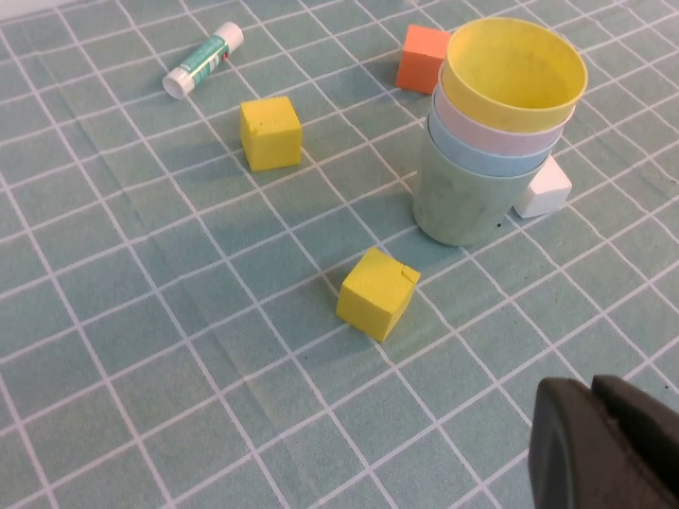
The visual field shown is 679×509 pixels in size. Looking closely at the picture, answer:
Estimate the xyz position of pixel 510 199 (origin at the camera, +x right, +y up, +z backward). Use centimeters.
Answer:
(10.2, 3.7, -39.1)

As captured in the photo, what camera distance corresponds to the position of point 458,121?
1.135 ft

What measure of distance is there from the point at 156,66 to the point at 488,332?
1.064ft

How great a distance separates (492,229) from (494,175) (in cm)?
7.4

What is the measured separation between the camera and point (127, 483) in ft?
1.08

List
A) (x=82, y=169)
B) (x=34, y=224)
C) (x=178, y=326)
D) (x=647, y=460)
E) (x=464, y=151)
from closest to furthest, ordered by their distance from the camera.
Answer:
1. (x=647, y=460)
2. (x=464, y=151)
3. (x=178, y=326)
4. (x=34, y=224)
5. (x=82, y=169)

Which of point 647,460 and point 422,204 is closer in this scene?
point 647,460

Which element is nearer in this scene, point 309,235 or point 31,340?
point 31,340

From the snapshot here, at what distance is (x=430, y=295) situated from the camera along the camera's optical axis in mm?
416

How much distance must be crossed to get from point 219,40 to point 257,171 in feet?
0.40

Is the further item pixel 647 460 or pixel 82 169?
pixel 82 169

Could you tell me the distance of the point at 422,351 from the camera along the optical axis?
39.3cm

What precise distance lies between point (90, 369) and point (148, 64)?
0.853 ft

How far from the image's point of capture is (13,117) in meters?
0.46

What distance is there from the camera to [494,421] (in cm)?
37.4

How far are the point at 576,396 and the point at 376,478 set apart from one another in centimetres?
26.2

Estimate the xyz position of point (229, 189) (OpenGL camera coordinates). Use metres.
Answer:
(-0.077, 0.050, -0.445)

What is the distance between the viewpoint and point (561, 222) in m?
0.47

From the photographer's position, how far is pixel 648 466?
0.286 ft

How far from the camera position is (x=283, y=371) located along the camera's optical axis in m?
0.37

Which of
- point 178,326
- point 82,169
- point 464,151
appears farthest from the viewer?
point 82,169

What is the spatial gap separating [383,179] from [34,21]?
12.20 inches

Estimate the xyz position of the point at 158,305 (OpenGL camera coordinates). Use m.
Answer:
(-0.110, -0.027, -0.388)
